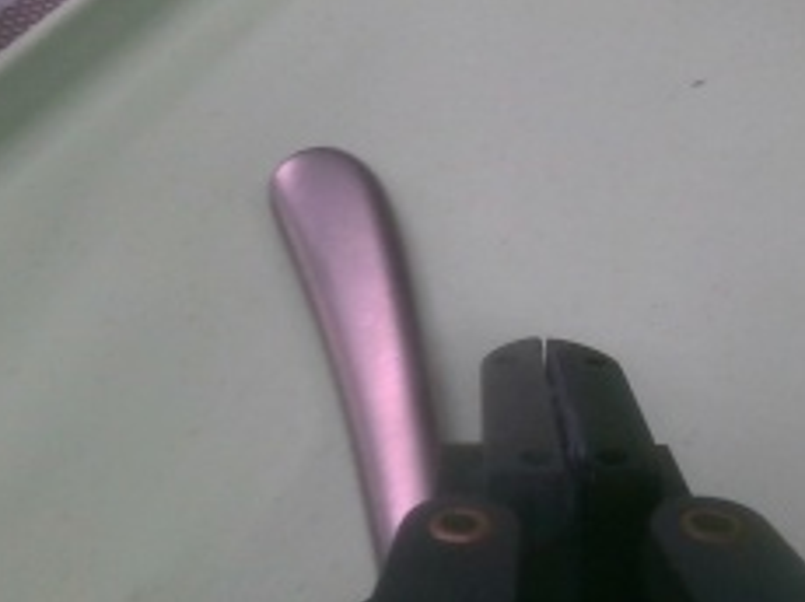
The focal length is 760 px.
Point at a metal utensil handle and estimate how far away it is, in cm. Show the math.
Pixel: (351, 309)
Endpoints: (327, 359), (418, 331)
Span in pixels = sqrt((418 - 327)**2 + (359 - 331)**2) = 95 px
Real span ~ 1.5 cm
Distance = focal length * real span / span in pixels = 760 * 1.5 / 95 = 12.0 cm
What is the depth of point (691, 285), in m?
0.128
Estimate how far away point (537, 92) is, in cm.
14.2
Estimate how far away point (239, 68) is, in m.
0.141
